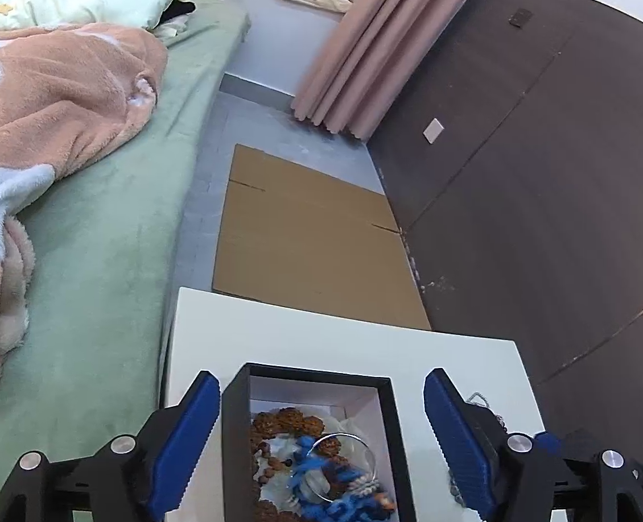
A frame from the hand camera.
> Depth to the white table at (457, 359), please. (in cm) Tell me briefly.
36.9 centimeters.
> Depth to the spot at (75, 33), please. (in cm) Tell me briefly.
28.1 centimeters.
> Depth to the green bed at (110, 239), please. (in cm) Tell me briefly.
26.2 centimeters.
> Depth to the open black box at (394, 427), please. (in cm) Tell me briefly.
21.1 centimeters.
